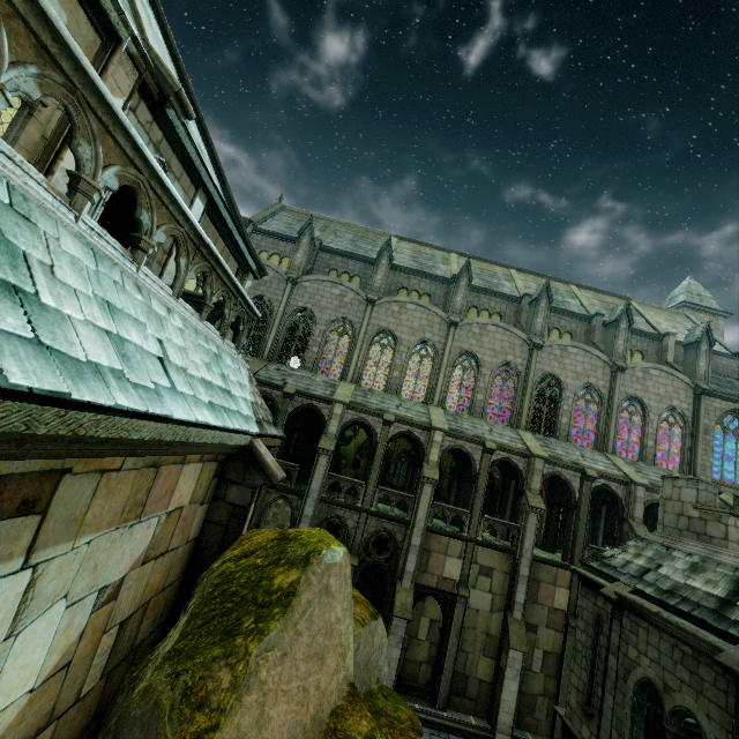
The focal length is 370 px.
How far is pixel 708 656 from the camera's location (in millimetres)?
7770

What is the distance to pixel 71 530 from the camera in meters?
3.10

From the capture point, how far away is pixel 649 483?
21906 mm

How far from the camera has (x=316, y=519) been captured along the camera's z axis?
20.3 m

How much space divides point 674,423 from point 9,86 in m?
33.9

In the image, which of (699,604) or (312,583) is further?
(699,604)

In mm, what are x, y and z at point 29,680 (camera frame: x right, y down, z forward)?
(-2849, 2607, 3096)

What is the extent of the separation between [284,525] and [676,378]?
28.4 metres

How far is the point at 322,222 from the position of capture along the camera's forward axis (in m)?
35.9

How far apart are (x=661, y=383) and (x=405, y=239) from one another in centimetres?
2431

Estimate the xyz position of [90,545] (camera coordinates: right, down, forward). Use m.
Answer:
(-2.58, 1.63, 3.41)

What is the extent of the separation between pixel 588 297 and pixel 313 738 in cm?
3896

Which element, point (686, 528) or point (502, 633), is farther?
point (502, 633)

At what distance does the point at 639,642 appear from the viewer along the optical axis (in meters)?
9.45

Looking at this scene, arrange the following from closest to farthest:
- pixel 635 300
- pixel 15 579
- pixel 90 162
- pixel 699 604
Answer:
pixel 15 579 → pixel 90 162 → pixel 699 604 → pixel 635 300

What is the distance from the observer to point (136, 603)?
4633 mm

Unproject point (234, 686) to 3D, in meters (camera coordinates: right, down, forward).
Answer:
(-1.25, 2.96, 3.45)

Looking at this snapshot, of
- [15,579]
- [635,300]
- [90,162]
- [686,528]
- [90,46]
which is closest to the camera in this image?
[15,579]

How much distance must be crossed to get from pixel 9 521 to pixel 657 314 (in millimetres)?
44519

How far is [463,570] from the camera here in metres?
20.1

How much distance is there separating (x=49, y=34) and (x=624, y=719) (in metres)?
15.7

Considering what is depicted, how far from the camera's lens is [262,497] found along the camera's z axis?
804 inches
